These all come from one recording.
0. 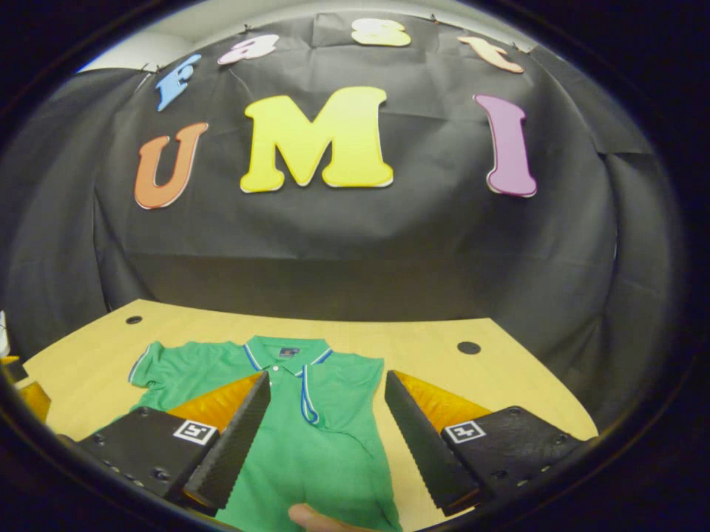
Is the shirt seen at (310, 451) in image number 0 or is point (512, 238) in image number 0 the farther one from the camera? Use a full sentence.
Seen from the camera, of the shirt seen at (310, 451) in image number 0 and point (512, 238) in image number 0 the further one is point (512, 238) in image number 0.
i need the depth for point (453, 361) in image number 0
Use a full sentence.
Judging by eye, point (453, 361) in image number 0 is 0.406 metres from the camera.
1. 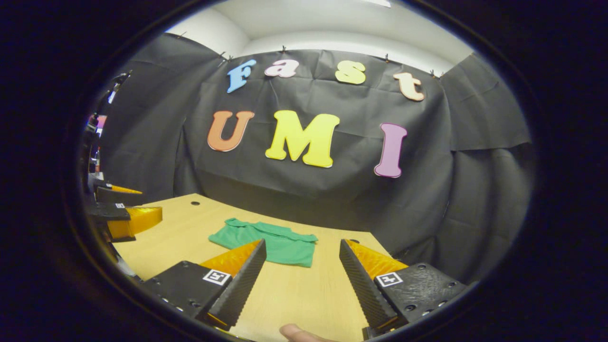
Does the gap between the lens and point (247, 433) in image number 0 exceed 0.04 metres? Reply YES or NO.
YES
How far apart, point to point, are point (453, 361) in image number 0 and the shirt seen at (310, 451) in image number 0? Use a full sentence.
The distance of point (453, 361) in image number 0 from the shirt seen at (310, 451) in image number 0 is about 0.327 metres.
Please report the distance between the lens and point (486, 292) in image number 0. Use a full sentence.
The camera sees point (486, 292) in image number 0 at a depth of 0.540 metres.
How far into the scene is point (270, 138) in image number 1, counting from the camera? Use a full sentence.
The camera sees point (270, 138) in image number 1 at a depth of 0.782 metres.
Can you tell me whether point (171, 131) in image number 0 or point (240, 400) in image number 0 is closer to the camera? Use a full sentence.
Between point (171, 131) in image number 0 and point (240, 400) in image number 0, the one closer to the camera is point (240, 400) in image number 0.
